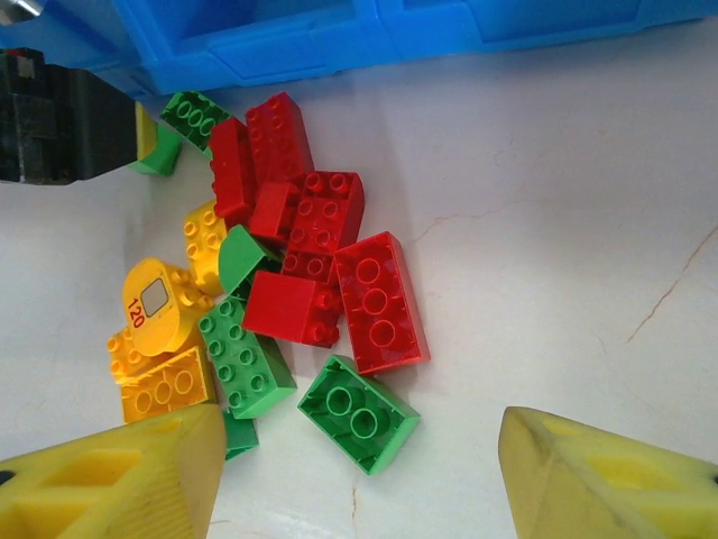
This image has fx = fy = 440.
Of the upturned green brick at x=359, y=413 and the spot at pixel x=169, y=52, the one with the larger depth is the spot at pixel x=169, y=52.
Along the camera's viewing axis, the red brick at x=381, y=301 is 21.4 cm out.
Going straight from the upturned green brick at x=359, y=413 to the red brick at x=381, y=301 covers 5.3 cm.
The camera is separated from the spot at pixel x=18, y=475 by 6.3 cm.
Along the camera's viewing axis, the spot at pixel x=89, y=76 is 23.8 cm out.
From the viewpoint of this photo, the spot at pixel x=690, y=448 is 16.6 cm away.
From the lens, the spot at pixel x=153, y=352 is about 25.1 cm away.
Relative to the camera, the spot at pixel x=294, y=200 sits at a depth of 24.5 cm.
